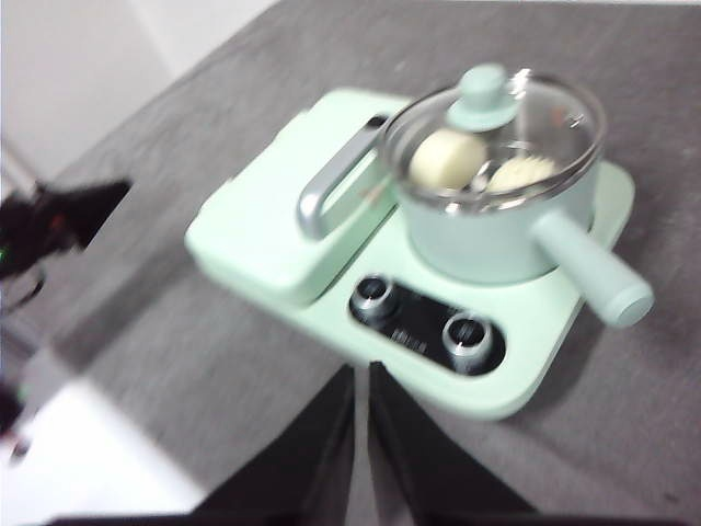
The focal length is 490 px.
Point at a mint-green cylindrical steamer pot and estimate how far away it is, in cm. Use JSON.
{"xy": [478, 235], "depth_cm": 34.3}
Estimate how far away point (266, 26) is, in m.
0.969
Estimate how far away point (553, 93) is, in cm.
37.6
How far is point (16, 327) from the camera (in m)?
0.592
